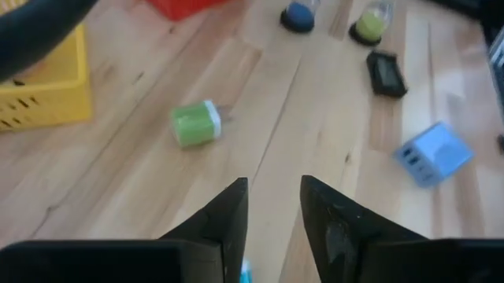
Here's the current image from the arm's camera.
Check whether the width of the light-blue block is under 40 mm. Yes or no?
=> No.
What is the depth value of the light-blue block (mm)? Roughly is fine.
=> 234
